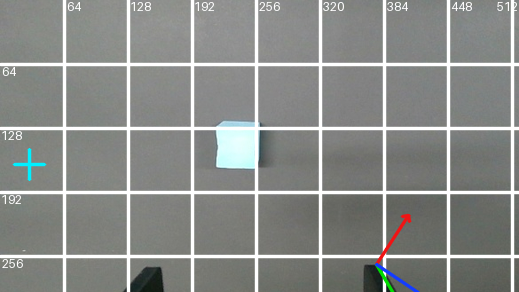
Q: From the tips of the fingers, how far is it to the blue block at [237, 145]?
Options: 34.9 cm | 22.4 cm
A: 34.9 cm
